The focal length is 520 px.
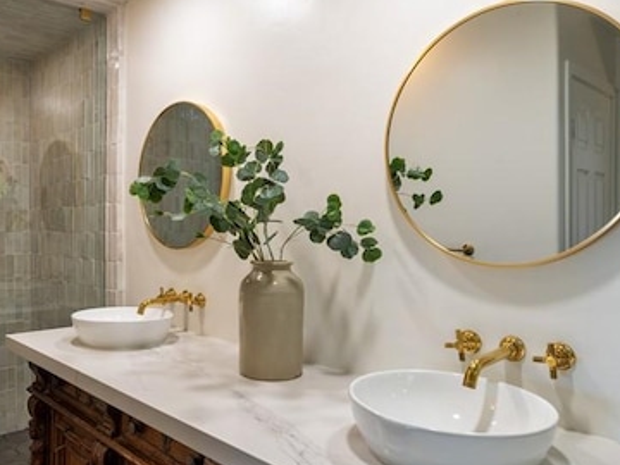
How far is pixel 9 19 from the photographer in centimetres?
221

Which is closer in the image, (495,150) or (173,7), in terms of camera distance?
(495,150)

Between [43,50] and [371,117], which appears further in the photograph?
[43,50]

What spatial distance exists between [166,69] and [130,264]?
0.85 metres

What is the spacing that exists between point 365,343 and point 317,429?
16.9 inches

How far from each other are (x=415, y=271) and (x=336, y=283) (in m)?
0.25

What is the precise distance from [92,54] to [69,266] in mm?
1009

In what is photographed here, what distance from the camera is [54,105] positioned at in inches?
98.4

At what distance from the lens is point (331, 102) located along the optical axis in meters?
1.51

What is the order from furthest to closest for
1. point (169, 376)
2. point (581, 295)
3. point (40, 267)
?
1. point (40, 267)
2. point (169, 376)
3. point (581, 295)

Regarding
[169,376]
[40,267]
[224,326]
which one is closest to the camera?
[169,376]

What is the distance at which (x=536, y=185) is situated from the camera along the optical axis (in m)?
1.18

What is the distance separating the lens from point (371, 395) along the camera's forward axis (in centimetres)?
109

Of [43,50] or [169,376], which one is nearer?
[169,376]

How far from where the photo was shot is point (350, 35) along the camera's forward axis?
1469mm

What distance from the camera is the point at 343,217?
1.48 metres

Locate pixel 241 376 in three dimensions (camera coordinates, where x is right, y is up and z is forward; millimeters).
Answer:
(-186, -386, 1368)

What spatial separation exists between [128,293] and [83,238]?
1.22 feet

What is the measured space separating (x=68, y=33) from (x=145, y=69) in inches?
21.2

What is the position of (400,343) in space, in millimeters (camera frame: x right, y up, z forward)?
(219, -281, 1347)

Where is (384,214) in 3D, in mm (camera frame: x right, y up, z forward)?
(185, 45, 1393)

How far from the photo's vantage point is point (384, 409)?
1.10 m

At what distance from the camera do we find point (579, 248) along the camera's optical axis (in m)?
1.10
